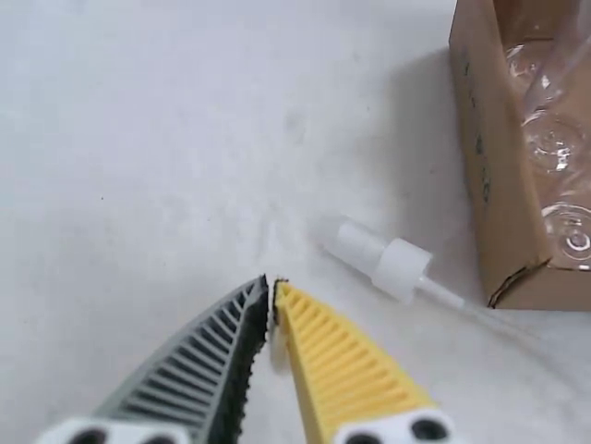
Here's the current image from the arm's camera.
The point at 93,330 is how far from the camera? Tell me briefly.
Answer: The distance from the camera to the point at 93,330 is 18.6cm.
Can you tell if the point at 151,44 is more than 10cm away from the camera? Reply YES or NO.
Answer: YES
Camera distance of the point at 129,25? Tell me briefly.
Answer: From where the picture was taken, the point at 129,25 is about 28.4cm away.
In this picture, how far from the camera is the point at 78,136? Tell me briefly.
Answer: The distance from the camera to the point at 78,136 is 24.2cm.
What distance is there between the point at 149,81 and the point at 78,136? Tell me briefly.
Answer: The distance of the point at 149,81 from the point at 78,136 is about 5.3cm.
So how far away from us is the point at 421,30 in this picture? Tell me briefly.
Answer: The distance from the camera to the point at 421,30 is 24.4cm.
